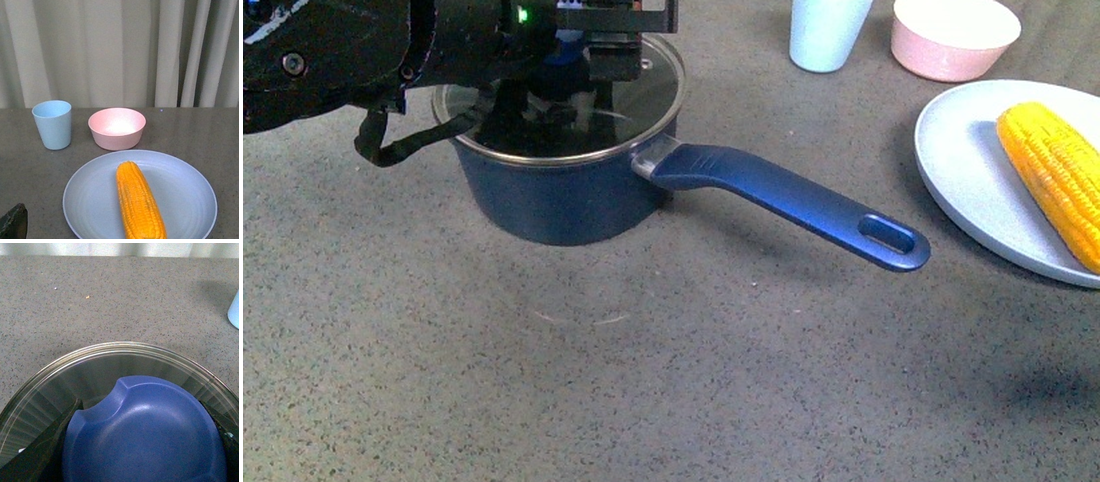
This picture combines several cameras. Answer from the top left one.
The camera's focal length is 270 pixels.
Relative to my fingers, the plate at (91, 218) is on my left.
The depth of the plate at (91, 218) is 38.4 cm.
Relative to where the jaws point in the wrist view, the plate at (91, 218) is 20.8 cm down.
